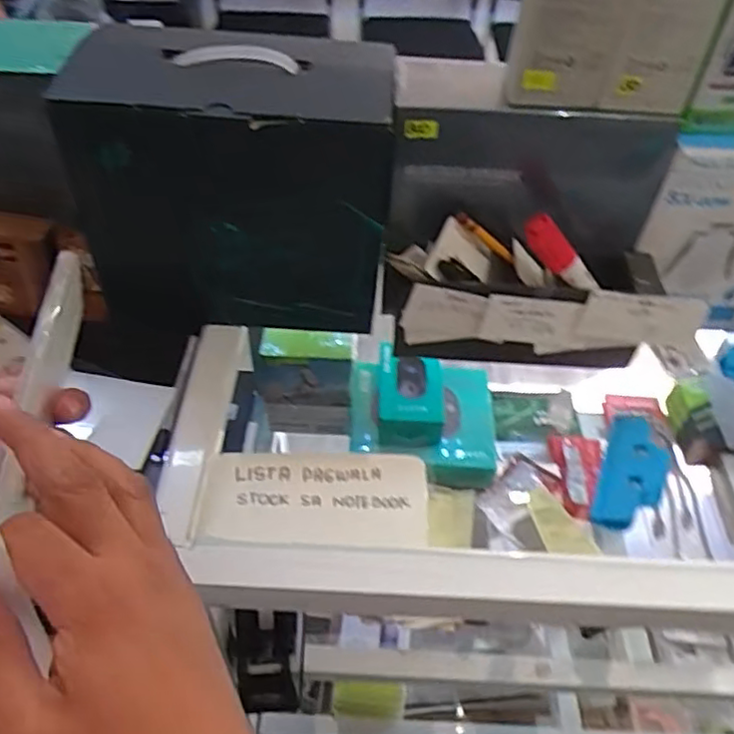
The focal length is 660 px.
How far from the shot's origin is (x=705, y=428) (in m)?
0.799

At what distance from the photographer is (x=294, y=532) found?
0.476 metres

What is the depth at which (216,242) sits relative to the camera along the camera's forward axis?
53.4cm

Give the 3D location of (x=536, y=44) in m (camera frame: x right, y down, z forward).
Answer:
(0.112, -0.213, 0.439)

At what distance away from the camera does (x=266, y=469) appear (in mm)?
514

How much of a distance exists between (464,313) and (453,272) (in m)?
0.034

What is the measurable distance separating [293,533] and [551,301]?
265mm

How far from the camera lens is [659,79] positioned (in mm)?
455

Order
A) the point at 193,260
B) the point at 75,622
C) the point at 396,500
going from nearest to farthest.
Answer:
the point at 75,622 < the point at 396,500 < the point at 193,260

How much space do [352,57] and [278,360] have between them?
1.097 feet

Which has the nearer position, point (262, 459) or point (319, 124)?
point (319, 124)

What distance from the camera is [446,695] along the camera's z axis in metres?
0.985

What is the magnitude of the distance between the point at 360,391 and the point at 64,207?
407 mm

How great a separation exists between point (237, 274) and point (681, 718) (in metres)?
0.953

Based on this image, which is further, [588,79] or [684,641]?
[684,641]

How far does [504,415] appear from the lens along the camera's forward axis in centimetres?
85.6

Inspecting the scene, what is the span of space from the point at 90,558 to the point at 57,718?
5.6 centimetres

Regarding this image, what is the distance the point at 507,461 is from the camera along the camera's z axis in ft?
2.665

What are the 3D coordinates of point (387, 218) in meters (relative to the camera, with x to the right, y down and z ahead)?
(0.017, -0.120, 0.541)

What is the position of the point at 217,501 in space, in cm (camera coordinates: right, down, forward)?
(-11.1, 10.0, 49.5)

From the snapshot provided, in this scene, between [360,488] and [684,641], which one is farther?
[684,641]

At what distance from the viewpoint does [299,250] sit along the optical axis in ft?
1.771

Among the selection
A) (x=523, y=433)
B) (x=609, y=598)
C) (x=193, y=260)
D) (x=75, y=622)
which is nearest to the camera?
(x=75, y=622)
